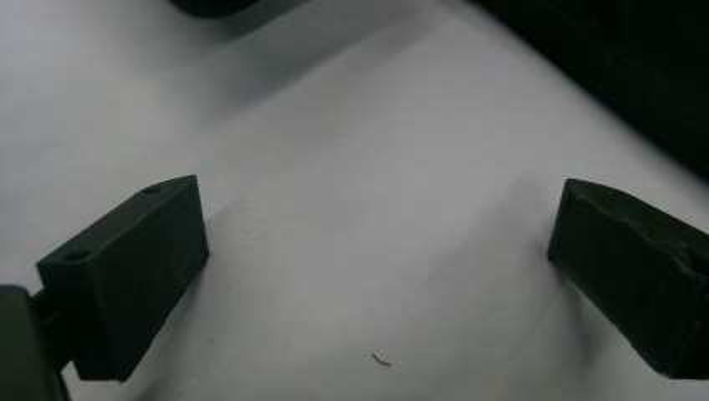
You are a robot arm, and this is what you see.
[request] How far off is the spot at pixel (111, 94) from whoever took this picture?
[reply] About 11.6 centimetres.
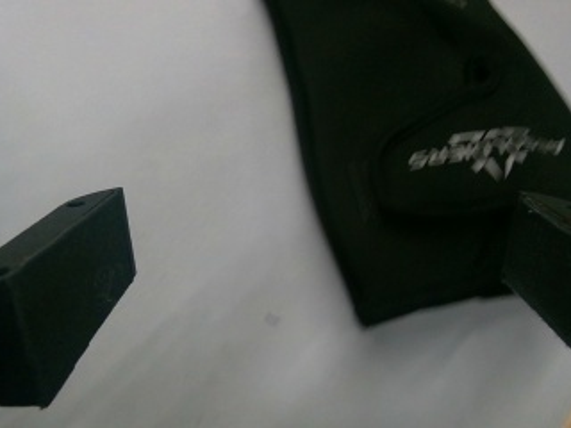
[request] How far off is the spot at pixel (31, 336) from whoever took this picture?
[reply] About 5.6 centimetres.
